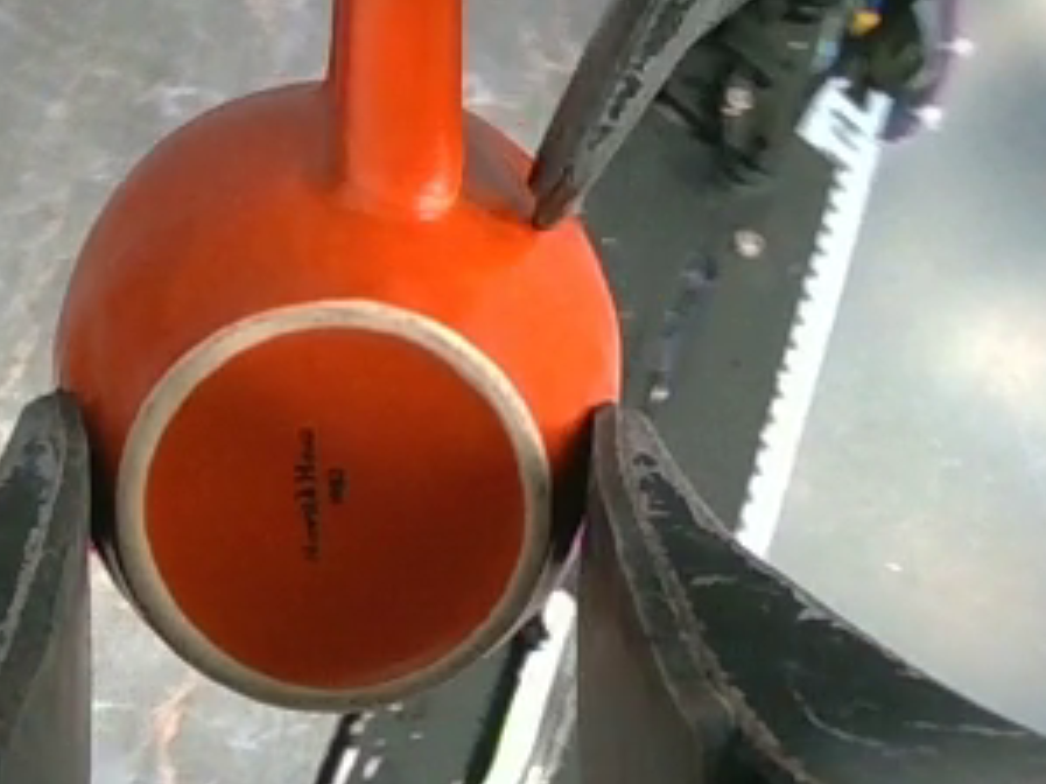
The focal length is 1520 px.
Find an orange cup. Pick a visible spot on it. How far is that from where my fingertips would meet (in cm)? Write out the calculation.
Where the fingertips would meet: at (381, 433), depth ≈ 14.9 cm
Orange cup: at (341, 358), depth ≈ 12.8 cm
Forward = object depth - fingertip depth = 12.8 - 14.9 = -2.1 cm
Right of the fingertips ≈ -0.3 cm
Down from the fingertips ≈ -0.9 cm
Distance = √(forward² + right² + down²) = √((-2.1)² + (-0.3)² + (-0.9)²) = 2.3 cm
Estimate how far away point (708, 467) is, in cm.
53.2
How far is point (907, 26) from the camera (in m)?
0.62
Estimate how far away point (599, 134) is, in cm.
14.1
